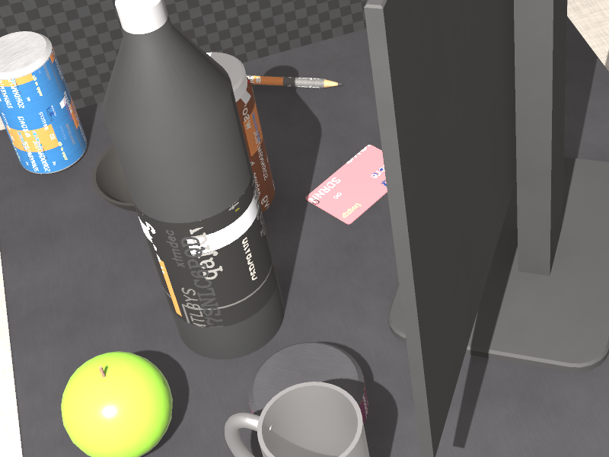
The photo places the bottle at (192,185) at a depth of 31.2 inches.
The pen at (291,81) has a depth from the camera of 44.9 inches.
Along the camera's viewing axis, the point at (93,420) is 32.5 inches out.
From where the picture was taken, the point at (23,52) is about 40.9 inches away.
